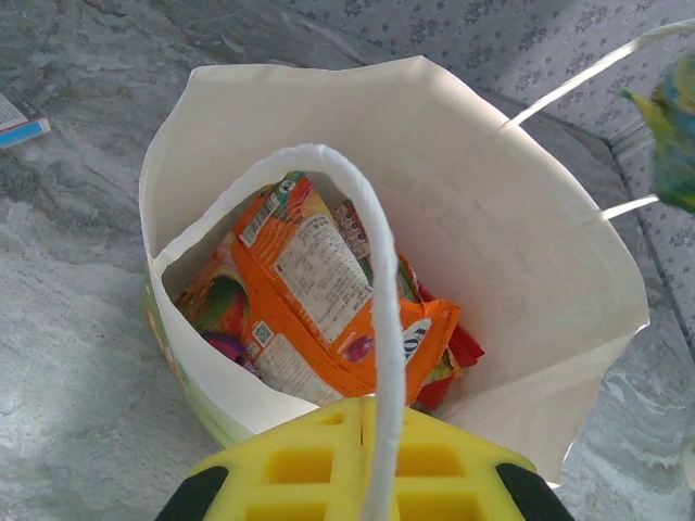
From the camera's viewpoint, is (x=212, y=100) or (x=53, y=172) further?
(x=53, y=172)

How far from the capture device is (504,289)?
0.271 meters

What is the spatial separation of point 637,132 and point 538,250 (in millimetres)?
844

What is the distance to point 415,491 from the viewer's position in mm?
58

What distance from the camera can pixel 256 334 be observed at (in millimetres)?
255

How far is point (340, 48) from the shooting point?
608mm

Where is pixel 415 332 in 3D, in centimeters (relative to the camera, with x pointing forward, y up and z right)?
(23.0, -3.9, 3.4)

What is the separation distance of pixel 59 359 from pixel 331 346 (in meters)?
0.212

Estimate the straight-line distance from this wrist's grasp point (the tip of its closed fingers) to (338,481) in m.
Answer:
0.034

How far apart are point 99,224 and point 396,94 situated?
0.925 ft

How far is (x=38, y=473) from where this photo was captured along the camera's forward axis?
10.85 inches

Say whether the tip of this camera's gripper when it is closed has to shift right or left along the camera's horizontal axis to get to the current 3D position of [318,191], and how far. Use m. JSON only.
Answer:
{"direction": "left", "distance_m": 0.022}

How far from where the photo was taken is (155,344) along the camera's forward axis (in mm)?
339

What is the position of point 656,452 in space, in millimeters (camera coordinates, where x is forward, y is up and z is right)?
(557, -252, 402)

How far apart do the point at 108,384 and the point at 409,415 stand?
12.18 inches

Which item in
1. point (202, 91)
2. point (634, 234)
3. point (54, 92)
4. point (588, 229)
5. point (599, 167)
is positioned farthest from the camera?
point (599, 167)

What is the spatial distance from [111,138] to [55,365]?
8.29 inches

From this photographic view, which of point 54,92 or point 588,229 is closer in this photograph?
point 588,229

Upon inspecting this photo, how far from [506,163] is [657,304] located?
0.654m

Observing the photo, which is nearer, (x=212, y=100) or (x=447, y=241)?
(x=212, y=100)

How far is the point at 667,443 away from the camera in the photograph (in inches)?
22.62

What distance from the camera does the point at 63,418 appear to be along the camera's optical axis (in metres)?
0.293

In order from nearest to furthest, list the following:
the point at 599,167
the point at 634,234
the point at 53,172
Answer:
the point at 53,172
the point at 634,234
the point at 599,167

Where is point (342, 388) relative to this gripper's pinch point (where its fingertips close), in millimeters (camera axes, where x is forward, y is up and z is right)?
(153, -38, -7)

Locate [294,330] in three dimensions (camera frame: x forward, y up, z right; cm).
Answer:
(24.9, -4.0, -3.4)

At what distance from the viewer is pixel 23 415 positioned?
0.284 m

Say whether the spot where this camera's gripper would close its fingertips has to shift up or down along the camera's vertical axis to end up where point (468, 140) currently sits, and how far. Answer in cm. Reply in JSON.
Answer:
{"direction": "up", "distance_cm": 10.1}
